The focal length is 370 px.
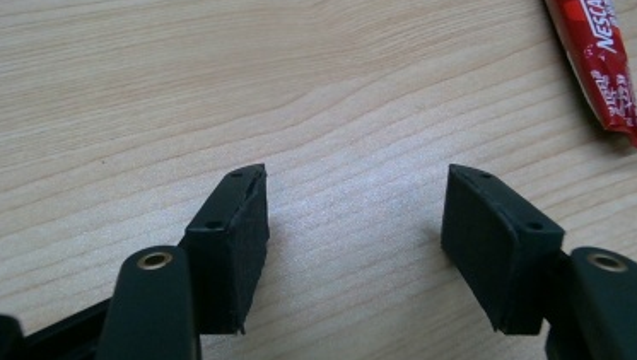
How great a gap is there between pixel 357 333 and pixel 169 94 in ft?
0.35

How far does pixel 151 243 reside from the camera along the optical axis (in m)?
0.11

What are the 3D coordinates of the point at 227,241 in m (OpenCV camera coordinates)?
(-0.016, 0.011, 0.068)

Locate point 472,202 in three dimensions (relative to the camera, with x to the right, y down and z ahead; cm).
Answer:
(3.3, 0.5, 7.8)

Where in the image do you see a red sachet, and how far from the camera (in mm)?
(601, 45), 128 mm

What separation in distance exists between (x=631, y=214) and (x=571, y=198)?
0.69 inches

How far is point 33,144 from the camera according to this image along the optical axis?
127 millimetres

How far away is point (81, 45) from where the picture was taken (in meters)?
0.15

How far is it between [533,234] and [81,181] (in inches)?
5.03

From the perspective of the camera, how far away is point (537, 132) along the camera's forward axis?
12.9cm

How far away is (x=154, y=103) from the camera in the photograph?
0.445 feet

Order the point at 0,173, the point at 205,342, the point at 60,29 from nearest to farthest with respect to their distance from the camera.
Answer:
the point at 205,342 < the point at 0,173 < the point at 60,29

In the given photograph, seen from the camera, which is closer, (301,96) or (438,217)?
(438,217)

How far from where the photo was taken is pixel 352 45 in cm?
15.0

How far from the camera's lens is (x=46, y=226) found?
113 millimetres

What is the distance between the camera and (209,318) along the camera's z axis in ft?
0.23

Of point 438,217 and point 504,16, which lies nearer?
point 438,217
